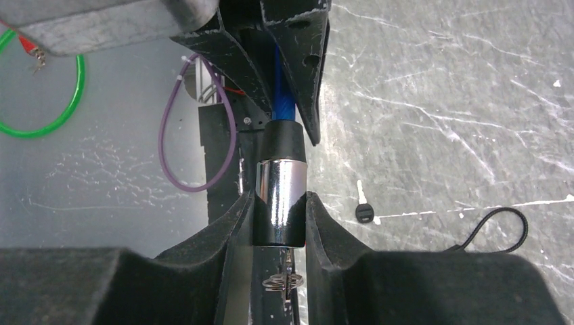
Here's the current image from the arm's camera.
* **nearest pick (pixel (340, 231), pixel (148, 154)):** Pixel (340, 231)
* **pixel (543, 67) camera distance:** 46.0 centimetres
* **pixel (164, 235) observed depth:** 45.4 centimetres
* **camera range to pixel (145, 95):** 48.6 centimetres
